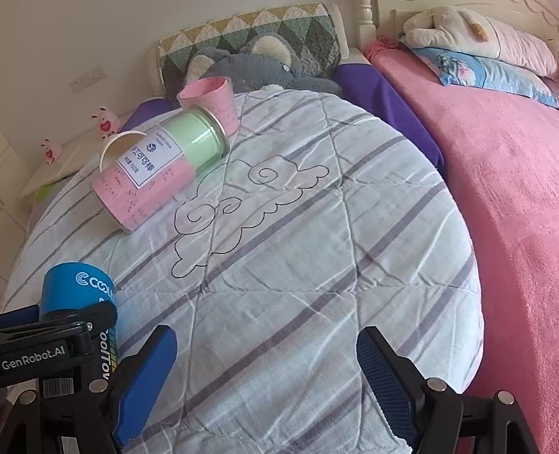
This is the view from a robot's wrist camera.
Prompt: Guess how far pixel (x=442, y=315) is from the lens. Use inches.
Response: 5.7 inches

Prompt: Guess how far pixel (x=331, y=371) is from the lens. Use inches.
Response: 5.4 inches

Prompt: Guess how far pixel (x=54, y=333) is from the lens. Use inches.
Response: 4.0 inches

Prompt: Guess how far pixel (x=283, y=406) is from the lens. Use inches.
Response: 5.0 inches

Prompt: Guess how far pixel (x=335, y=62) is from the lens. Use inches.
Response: 32.7 inches

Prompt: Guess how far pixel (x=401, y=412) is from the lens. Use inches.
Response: 2.6 inches

